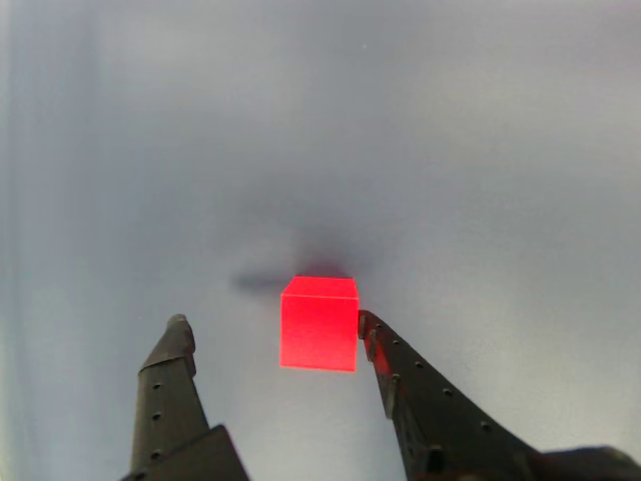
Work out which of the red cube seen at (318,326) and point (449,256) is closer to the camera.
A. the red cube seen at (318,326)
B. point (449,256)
A
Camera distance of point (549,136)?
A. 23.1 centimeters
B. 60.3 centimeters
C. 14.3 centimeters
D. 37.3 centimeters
C
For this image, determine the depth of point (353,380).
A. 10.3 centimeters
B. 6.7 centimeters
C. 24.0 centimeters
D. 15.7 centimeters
D
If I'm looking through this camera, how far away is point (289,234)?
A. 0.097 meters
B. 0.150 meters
B
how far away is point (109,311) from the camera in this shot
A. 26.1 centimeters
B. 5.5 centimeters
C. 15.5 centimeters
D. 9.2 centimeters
C
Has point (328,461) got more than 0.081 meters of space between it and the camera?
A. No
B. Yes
B
